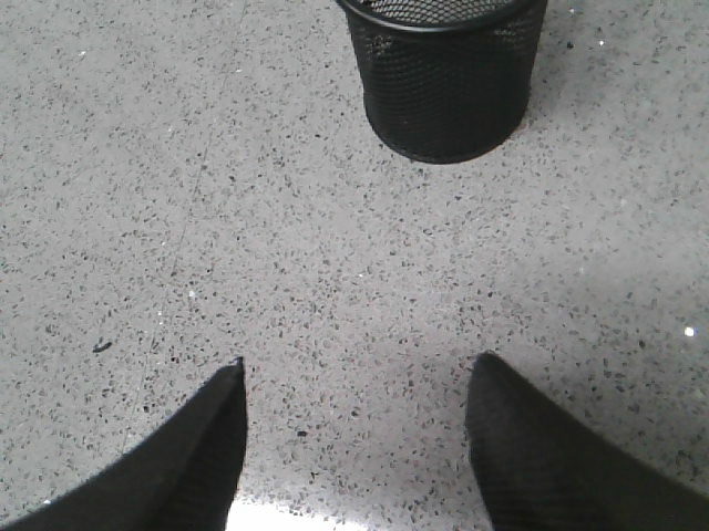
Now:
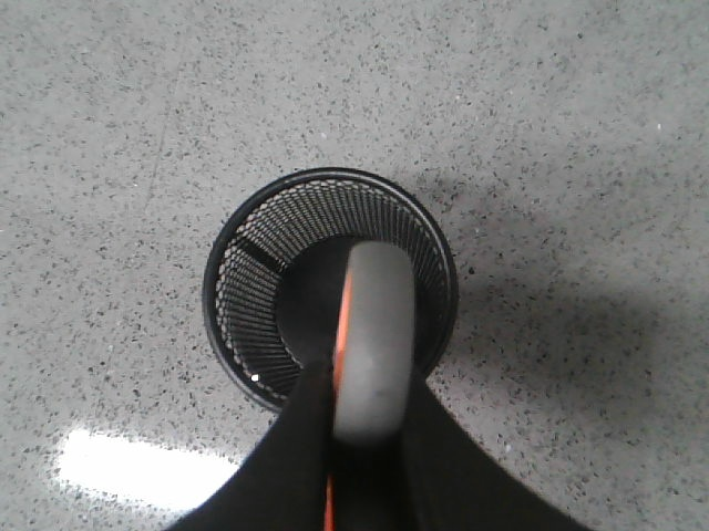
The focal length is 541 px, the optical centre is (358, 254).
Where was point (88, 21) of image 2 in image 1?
out of view
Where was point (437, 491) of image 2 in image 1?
on the gripper
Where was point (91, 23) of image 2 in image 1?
out of view
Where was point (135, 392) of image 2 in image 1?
[230, 178]
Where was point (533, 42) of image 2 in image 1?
out of view
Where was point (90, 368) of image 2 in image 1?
[187, 161]
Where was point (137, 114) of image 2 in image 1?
out of view
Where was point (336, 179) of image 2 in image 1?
out of view
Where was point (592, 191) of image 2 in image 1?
out of view
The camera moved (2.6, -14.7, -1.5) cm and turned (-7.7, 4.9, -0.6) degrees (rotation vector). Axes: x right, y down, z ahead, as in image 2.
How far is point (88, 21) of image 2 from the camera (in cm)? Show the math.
In image 1: out of view, so can't triangulate
Depth by eye ≈ 32.6 cm
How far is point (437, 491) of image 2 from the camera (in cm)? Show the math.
In image 1: it moves with the camera, so can't triangulate
Depth by eye ≈ 6.8 cm
